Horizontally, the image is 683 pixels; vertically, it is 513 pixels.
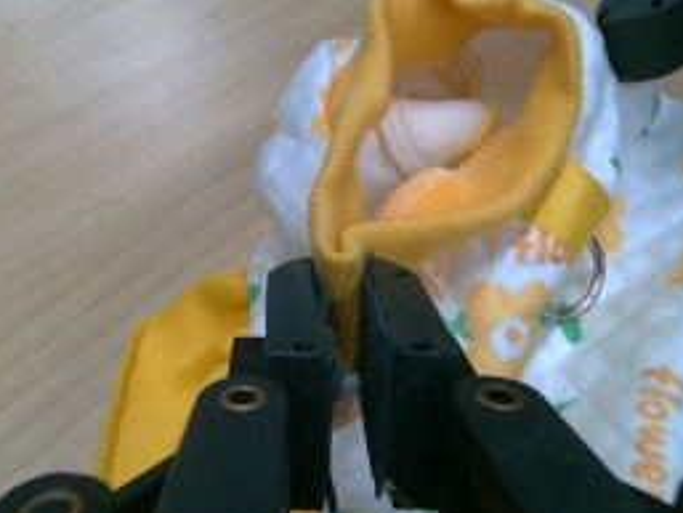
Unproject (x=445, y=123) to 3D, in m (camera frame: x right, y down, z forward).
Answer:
(0.022, -0.029, 0.129)

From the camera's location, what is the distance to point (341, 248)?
9.9cm

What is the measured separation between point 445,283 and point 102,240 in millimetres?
137

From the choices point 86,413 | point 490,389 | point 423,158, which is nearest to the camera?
point 490,389

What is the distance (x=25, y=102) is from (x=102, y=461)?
0.543 ft

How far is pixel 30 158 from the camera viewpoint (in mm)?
219

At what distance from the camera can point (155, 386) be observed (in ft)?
0.560

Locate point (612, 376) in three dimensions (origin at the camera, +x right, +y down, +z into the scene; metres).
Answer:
(0.055, 0.025, 0.124)

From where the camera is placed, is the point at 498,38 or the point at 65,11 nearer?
the point at 498,38

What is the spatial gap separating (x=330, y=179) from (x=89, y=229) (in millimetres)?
139

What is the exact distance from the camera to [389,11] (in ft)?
0.413

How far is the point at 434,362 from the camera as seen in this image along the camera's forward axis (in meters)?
0.076

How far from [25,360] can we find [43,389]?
1.2cm

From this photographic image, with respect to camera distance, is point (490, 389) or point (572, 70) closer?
point (490, 389)

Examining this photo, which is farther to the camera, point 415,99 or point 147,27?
point 147,27

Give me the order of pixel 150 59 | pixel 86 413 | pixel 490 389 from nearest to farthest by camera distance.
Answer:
pixel 490 389
pixel 86 413
pixel 150 59

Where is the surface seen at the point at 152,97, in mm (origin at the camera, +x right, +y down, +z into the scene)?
(-84, -71, 248)

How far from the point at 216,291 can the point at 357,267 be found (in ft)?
0.330

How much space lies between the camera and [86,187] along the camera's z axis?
0.704 ft

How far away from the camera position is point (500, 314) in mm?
108

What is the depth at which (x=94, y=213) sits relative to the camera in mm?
207

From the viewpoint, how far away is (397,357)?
0.076m

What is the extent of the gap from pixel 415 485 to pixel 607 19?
135 mm
